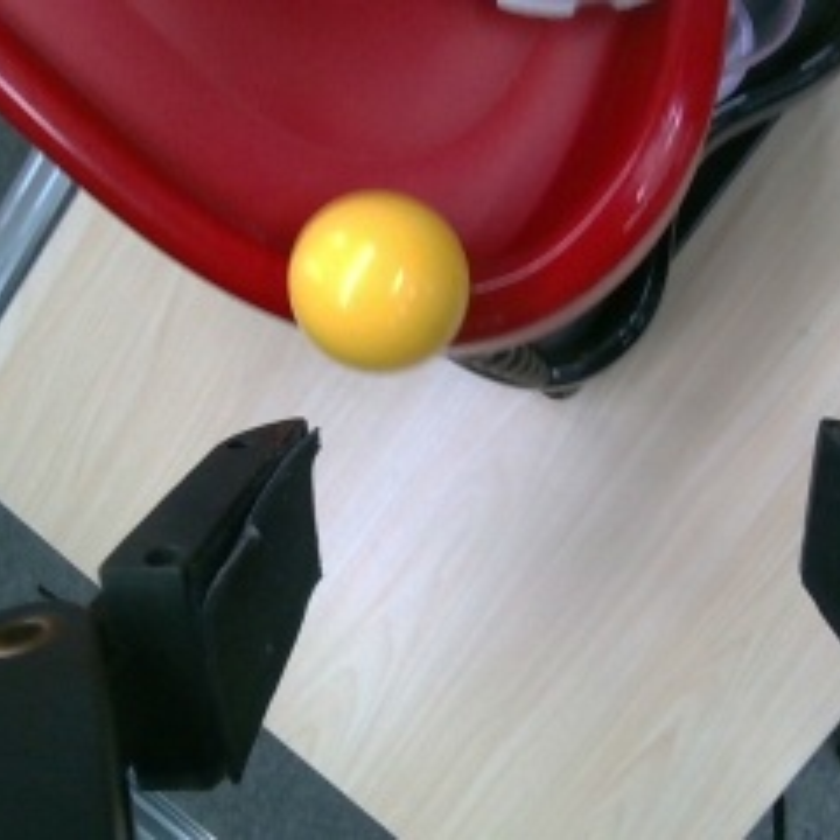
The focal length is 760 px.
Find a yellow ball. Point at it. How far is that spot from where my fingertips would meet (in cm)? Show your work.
Where the fingertips would meet: at (552, 471), depth: about 11.4 cm
Yellow ball: at (379, 278), depth: about 12.4 cm
Forward = object depth - fingertip depth = 12.4 - 11.4 = 1.0 cm
Right of the fingertips: about -2.7 cm
Down from the fingertips: about -3.1 cm
Total distance = sqrt(forward^2 + right^2 + down^2) = sqrt(1.0^2 + (-2.7)^2 + (-3.1)^2) = 4.2 cm
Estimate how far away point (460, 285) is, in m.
0.131
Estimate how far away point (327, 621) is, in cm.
49.3
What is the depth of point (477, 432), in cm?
47.5
